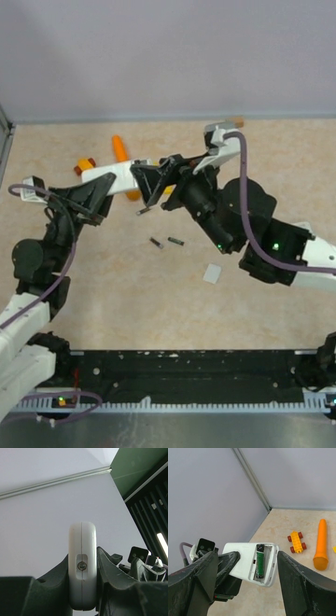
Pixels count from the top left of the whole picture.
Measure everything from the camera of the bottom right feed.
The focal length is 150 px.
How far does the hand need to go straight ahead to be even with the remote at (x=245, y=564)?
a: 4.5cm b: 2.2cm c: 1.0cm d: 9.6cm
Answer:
b: 2.2cm
